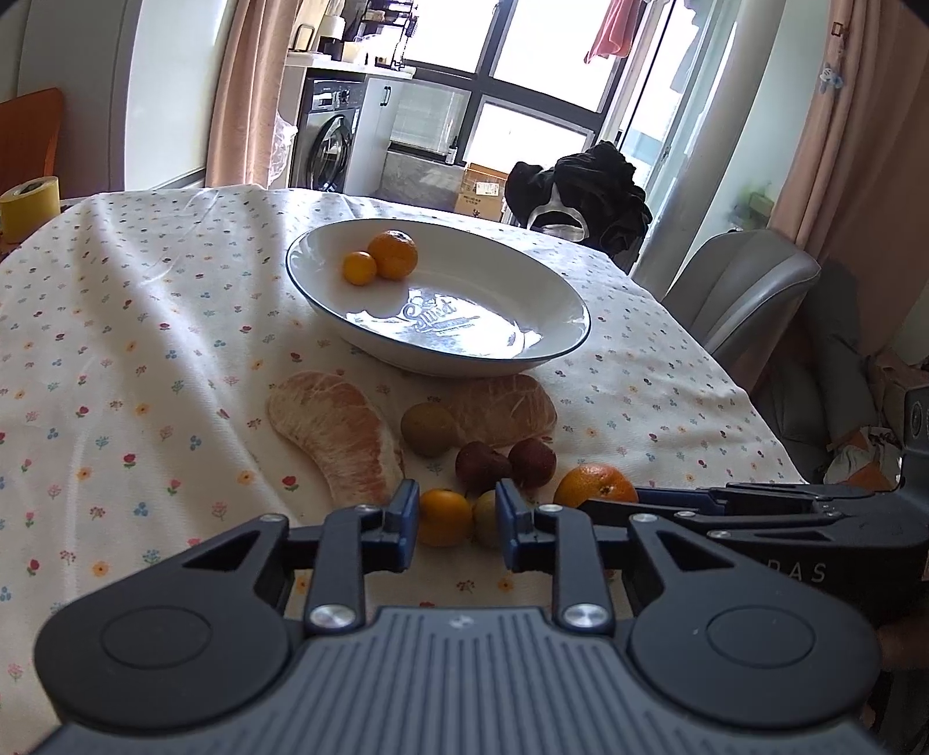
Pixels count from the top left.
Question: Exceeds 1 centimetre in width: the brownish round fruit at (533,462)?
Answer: Yes.

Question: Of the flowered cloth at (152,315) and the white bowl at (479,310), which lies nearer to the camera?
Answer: The flowered cloth.

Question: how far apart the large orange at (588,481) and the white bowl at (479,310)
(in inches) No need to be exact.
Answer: 7 inches.

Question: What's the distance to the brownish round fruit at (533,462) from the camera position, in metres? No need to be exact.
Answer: 0.20 metres.

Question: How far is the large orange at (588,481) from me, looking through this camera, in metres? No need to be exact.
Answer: 0.18 metres.

